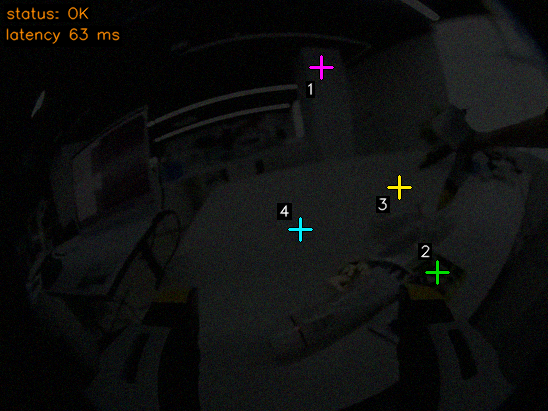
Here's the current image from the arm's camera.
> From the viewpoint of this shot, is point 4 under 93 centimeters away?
yes
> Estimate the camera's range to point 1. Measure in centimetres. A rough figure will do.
213
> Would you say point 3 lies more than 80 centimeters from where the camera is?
no
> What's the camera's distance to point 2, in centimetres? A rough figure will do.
20
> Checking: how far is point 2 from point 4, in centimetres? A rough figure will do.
30
